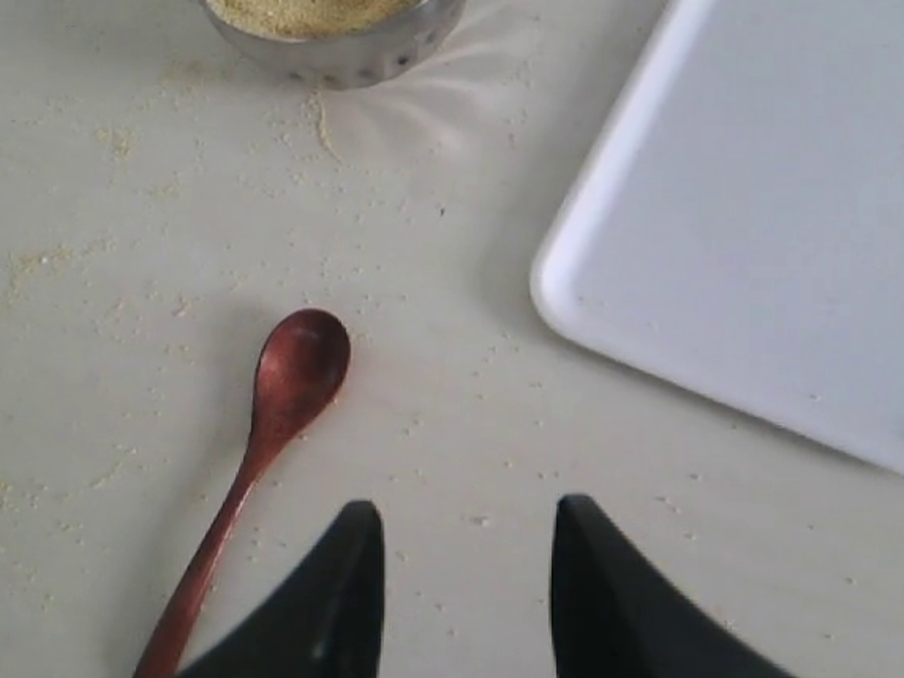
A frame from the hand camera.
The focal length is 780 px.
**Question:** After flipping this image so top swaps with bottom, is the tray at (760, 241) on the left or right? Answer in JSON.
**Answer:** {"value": "right"}

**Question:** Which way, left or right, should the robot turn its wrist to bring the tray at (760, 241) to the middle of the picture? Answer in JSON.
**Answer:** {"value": "right"}

